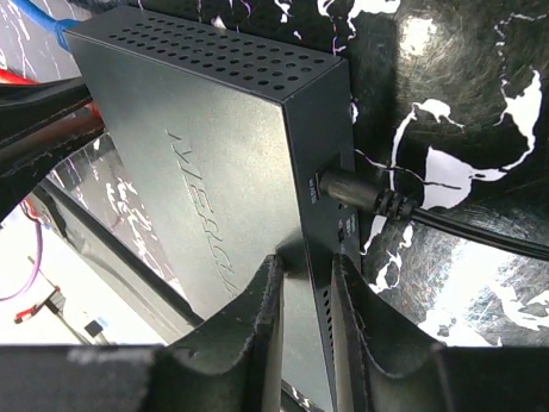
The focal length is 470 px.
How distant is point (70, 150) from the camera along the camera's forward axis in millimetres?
197

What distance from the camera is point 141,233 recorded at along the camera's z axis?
0.339 meters

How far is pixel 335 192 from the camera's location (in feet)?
0.389

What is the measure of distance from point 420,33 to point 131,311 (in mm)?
513

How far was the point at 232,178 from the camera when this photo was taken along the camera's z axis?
13.5cm

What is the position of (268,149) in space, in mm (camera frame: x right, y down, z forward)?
(-1, -14, 112)

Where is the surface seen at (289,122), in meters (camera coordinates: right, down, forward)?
(0.004, -0.019, 0.103)

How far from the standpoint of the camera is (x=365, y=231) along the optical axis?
151 millimetres

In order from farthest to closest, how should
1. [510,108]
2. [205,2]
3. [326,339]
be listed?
[326,339] > [205,2] > [510,108]

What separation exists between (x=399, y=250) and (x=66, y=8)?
17.5cm

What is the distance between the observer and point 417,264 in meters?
0.142

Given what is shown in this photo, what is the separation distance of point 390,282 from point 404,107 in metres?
0.070

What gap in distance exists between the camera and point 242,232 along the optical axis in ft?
0.499

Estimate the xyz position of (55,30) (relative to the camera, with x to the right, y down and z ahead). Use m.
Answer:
(-0.099, -0.079, 0.217)

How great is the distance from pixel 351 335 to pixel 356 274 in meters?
0.039

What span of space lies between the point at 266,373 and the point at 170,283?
0.309 meters

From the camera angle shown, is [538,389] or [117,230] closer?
[538,389]

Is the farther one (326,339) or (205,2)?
(326,339)

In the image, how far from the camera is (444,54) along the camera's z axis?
0.095 m

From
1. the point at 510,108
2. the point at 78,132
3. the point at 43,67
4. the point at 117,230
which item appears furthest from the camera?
the point at 117,230

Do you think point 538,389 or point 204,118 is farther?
point 204,118

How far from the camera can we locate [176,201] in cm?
18.0

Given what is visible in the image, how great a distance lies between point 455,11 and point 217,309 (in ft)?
0.567
